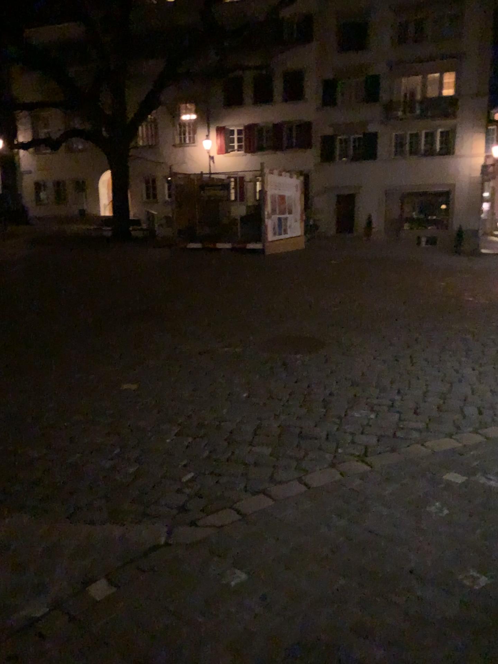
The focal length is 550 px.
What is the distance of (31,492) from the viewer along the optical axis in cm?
284

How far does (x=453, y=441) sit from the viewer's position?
327 cm

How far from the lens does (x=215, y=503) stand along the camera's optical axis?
8.93ft

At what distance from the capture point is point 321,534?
7.90 feet

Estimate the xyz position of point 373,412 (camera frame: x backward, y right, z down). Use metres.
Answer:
(-3.80, 0.87, 0.61)

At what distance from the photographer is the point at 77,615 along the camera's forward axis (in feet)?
6.49

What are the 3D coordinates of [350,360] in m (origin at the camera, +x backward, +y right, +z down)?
(-4.99, 0.93, 0.33)

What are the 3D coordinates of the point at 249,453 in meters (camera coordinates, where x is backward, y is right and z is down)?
(-3.26, 0.01, 0.77)

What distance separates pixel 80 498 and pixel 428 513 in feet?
5.60

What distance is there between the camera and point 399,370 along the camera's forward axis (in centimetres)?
467

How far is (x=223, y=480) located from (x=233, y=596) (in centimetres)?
95

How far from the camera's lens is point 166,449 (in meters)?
3.36

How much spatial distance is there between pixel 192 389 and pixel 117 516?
5.90 ft

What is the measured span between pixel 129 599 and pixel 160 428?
1651 mm

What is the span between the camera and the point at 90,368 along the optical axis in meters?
4.91

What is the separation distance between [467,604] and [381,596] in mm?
297

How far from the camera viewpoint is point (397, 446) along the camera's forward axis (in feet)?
10.7

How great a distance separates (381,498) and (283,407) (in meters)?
1.36
